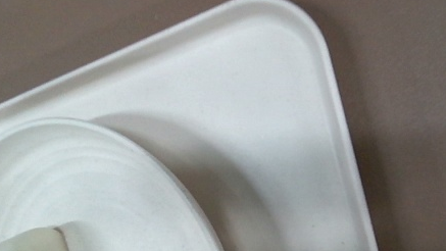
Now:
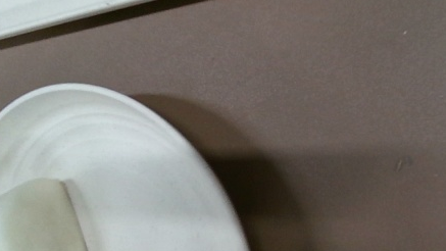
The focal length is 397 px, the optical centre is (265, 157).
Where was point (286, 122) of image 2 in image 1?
out of view
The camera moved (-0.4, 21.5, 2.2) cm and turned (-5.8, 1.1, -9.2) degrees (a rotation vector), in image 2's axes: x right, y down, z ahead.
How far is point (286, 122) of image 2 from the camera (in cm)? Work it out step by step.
Same point in image 1: out of view, so can't triangulate
Depth by eye ≈ 17.4 cm
